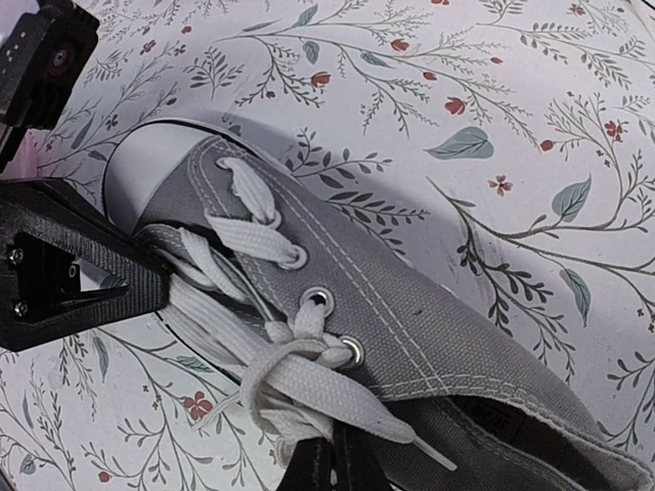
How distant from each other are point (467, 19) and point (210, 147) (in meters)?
0.18

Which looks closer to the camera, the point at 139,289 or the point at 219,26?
the point at 139,289

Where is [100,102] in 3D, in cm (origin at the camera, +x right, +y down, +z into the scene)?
(-18.9, -11.6, 23.0)

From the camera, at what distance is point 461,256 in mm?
144

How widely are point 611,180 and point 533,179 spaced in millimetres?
48

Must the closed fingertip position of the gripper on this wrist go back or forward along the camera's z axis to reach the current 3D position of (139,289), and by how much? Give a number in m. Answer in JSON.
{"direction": "forward", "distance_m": 0.019}

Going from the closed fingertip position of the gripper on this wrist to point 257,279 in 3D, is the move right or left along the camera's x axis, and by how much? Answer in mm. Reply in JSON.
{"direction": "left", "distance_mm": 22}

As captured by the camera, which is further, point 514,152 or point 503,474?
point 514,152

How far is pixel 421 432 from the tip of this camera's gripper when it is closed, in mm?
31

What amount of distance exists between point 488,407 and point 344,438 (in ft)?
0.19

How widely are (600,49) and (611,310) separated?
0.17 metres

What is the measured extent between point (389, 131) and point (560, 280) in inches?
4.29

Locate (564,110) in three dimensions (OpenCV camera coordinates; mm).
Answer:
(129, -73, 152)

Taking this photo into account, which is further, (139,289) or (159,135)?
(159,135)

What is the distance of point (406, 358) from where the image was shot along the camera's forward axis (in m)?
0.09

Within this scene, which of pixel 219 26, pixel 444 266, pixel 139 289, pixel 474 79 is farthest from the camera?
pixel 219 26

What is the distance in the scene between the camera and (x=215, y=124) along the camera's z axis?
7.54 inches

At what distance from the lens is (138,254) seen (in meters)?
0.12

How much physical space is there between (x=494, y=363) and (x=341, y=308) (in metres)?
0.04

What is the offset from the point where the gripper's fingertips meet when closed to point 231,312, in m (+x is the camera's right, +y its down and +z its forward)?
(-0.032, -0.031, 0.011)

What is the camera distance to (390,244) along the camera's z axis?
152 mm

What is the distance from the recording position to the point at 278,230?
0.11m

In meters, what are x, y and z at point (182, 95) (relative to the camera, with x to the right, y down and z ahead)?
(-0.099, -0.100, 0.207)

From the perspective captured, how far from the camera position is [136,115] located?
0.696 ft

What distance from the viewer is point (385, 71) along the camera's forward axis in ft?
0.59

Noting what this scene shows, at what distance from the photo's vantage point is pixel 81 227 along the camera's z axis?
0.10 m

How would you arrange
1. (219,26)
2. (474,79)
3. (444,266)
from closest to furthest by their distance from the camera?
(444,266) → (474,79) → (219,26)
